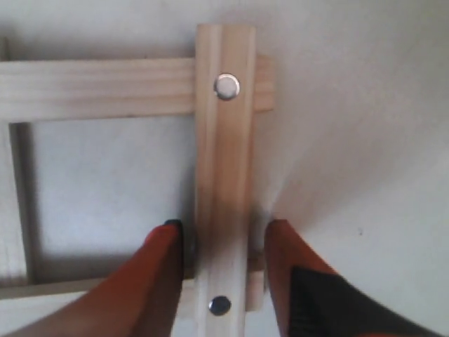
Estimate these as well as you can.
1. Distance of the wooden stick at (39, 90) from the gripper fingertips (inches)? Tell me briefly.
3.0 inches from the fingertips.
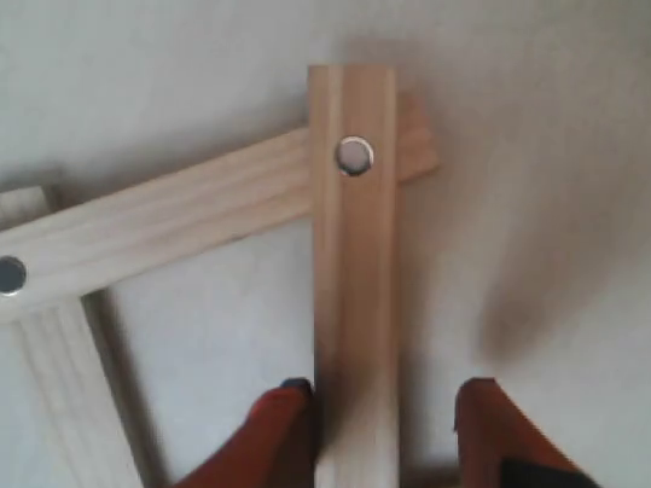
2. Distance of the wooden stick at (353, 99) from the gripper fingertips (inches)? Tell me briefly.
2.5 inches from the fingertips.
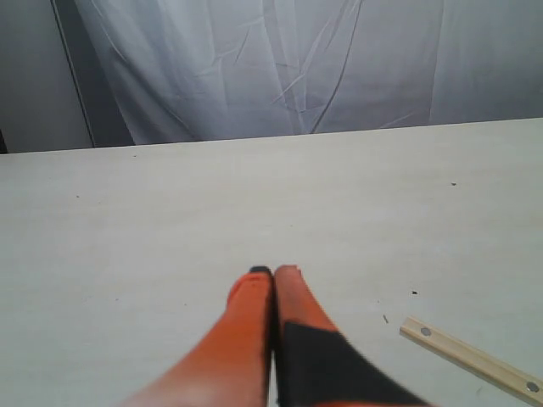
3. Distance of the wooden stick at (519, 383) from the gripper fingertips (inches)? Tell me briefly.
10.6 inches from the fingertips.
